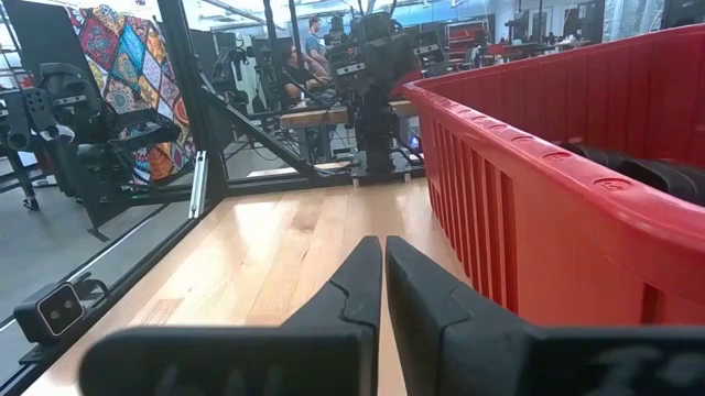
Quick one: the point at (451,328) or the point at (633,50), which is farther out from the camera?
The point at (633,50).
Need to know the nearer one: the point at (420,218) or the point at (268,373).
The point at (268,373).
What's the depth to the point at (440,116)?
Approximately 32.5 cm.
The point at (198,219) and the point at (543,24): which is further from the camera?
The point at (543,24).
